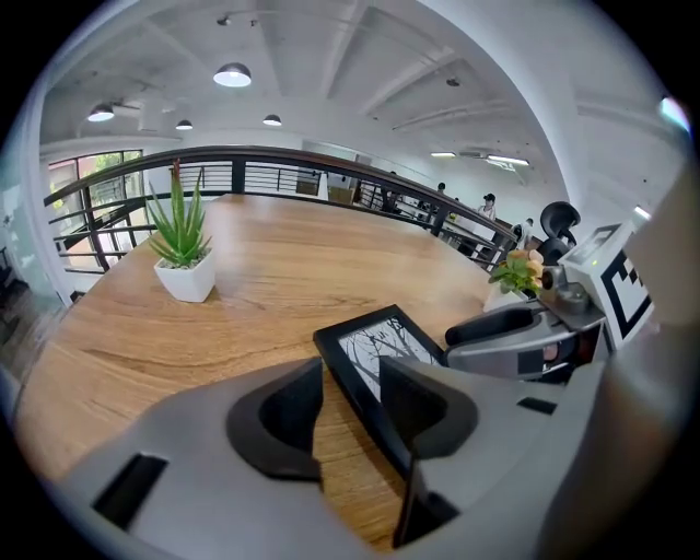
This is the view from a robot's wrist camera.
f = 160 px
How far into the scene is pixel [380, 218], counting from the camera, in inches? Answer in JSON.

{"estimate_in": 29.8}

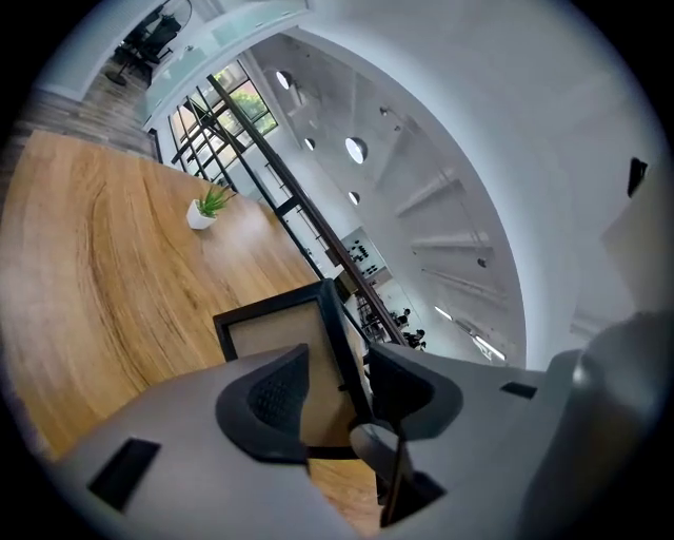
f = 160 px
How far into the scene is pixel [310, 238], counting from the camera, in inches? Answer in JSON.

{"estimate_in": 224.6}

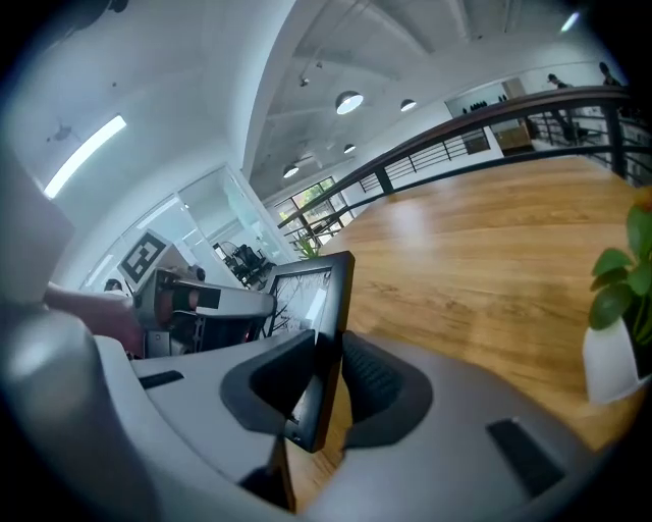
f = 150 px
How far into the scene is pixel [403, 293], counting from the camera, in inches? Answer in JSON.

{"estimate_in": 8.3}

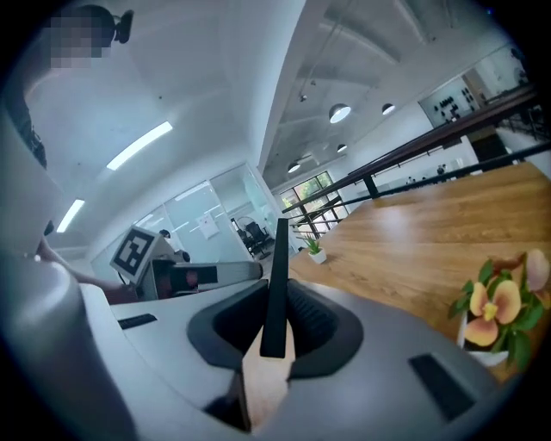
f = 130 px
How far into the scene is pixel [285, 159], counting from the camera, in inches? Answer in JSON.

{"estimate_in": 204.5}

